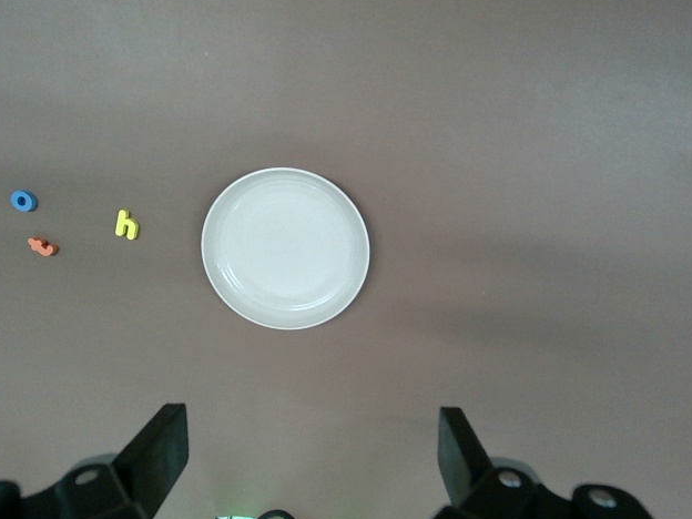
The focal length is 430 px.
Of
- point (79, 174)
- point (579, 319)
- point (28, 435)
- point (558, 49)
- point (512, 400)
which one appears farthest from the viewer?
point (28, 435)

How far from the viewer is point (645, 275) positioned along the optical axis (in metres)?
0.526

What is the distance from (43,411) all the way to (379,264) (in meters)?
0.531

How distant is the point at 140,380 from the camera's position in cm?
59.3

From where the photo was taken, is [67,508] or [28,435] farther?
[28,435]

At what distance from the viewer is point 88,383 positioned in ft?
1.959

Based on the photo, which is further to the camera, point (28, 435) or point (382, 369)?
point (28, 435)

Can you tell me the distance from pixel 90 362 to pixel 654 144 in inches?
29.94

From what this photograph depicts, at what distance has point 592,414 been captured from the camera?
0.583 meters

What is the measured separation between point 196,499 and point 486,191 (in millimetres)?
614

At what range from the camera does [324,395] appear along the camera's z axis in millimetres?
590

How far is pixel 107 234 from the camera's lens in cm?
53.3

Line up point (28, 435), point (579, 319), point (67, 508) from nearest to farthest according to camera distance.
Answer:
point (67, 508) → point (579, 319) → point (28, 435)

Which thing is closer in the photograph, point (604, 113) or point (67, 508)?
point (67, 508)

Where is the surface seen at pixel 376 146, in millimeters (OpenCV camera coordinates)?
(35, -129, 492)

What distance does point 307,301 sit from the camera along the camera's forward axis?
1.783ft

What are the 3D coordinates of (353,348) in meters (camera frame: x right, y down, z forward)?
(0.009, 0.118, 0.567)

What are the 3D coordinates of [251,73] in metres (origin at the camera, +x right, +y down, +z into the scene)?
(-0.105, -0.206, 0.473)

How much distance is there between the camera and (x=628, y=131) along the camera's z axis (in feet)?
1.569

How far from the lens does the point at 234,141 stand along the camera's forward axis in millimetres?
495

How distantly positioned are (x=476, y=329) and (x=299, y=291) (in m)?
0.232

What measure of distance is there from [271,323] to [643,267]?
1.529ft

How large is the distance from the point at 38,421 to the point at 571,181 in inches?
31.20
